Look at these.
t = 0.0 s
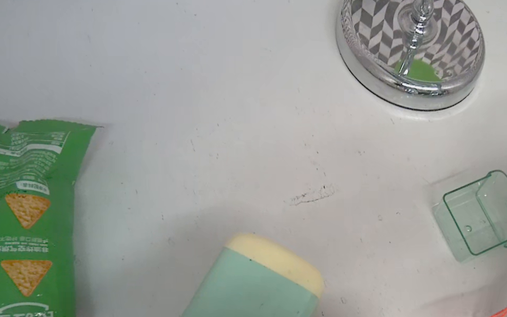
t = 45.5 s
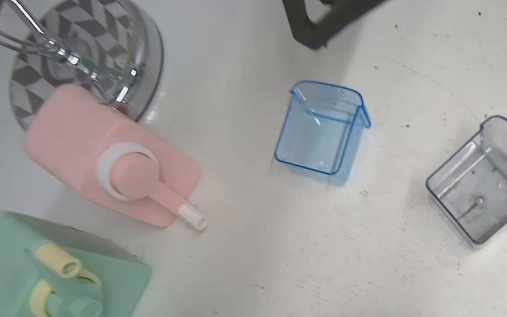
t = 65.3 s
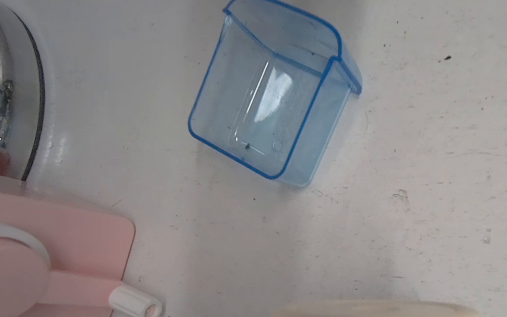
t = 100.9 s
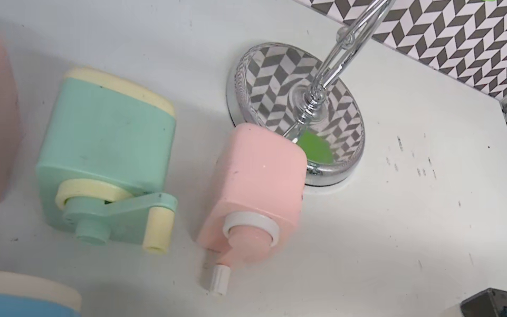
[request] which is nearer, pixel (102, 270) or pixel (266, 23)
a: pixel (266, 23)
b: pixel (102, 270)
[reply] b
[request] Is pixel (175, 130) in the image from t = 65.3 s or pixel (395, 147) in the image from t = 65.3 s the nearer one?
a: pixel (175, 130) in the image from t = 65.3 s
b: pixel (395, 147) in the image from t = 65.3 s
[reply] b
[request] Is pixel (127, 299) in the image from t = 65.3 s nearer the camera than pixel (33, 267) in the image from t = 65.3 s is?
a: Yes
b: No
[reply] b
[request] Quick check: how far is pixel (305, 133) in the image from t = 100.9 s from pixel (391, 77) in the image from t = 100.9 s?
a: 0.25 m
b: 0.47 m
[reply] a
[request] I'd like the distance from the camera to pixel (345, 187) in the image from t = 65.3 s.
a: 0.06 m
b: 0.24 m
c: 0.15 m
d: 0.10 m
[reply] c
